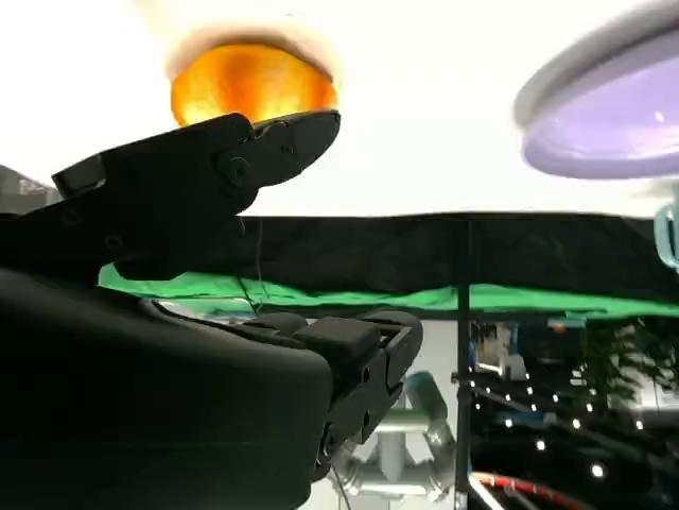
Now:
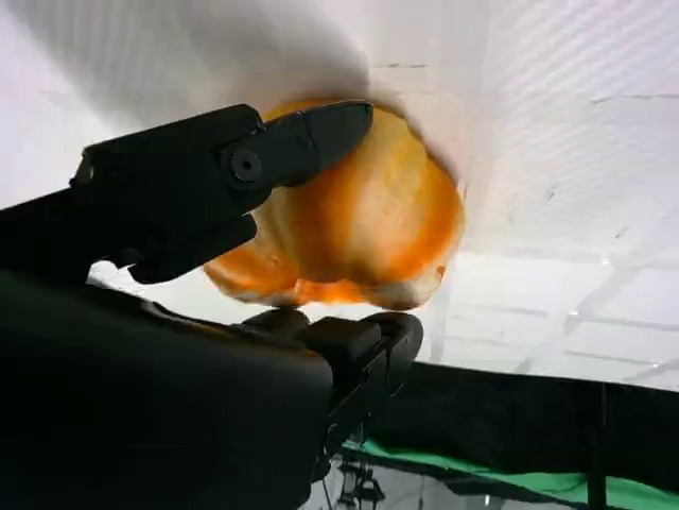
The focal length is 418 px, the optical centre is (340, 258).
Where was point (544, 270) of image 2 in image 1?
[397, 131]
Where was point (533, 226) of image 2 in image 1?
[383, 103]
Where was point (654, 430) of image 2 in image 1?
[500, 247]
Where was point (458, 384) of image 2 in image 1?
[361, 234]
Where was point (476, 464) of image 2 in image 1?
[378, 293]
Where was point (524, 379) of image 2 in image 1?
[411, 224]
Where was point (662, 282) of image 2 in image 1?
[464, 132]
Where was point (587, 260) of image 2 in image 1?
[419, 122]
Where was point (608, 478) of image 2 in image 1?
[471, 286]
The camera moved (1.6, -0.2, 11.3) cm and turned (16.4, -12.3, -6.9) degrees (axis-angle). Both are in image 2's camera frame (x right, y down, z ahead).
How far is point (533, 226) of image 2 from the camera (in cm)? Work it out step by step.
Match in image 1: (383, 103)
Lens distortion: small
Without the rotation = (383, 103) rotated by (-16.4, 12.3, 6.9) degrees = (483, 237)
Parallax in x = 483 − 533 = -50 px
Pixels from centre = 483 − 340 = 143 px
Depth = (focal length × move right − pixels from centre × move ahead) / parallax = (418 × 1.6 − 143 × 11.3) / (-50) = (668.8 − 1615.9) / (-50) = -947.1 / (-50) = 18.9 cm
